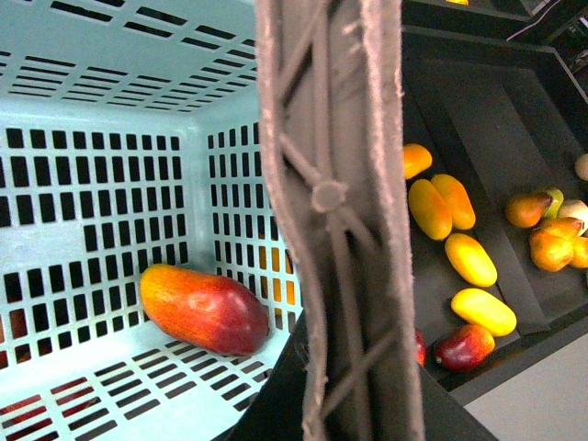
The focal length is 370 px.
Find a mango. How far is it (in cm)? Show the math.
Pixel: (432, 213)
Edge pixels: (414, 219), (444, 201)
Span in pixels = sqrt((444 - 414)**2 + (219 - 201)**2) = 35 px
True span ~ 6.2 cm
Depth = focal length * true span / span in pixels = 370 * 6.2 / 35 = 65.5 cm
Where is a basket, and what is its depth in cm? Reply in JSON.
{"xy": [131, 163], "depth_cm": 31.2}
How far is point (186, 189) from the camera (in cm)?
33.7
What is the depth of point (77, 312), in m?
0.293
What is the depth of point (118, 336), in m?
0.304
